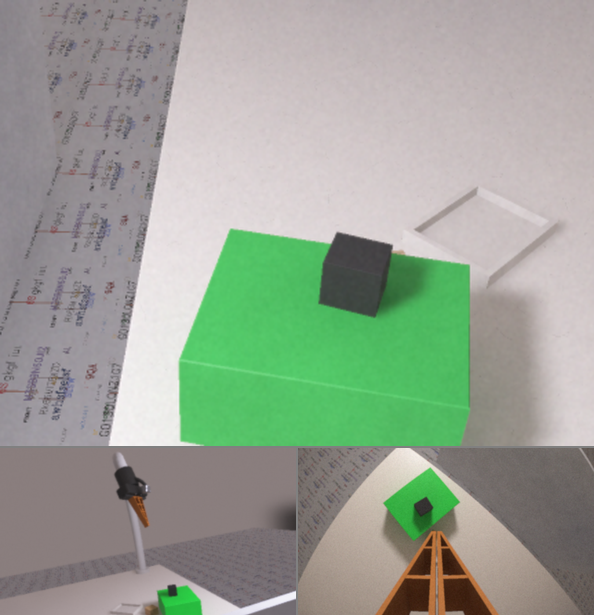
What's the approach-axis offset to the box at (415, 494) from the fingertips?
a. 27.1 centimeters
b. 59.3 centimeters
a. 27.1 centimeters
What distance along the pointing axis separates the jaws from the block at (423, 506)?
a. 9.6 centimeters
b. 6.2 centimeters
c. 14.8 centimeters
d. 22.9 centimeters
d. 22.9 centimeters
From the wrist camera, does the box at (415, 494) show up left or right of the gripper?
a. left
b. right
a. left
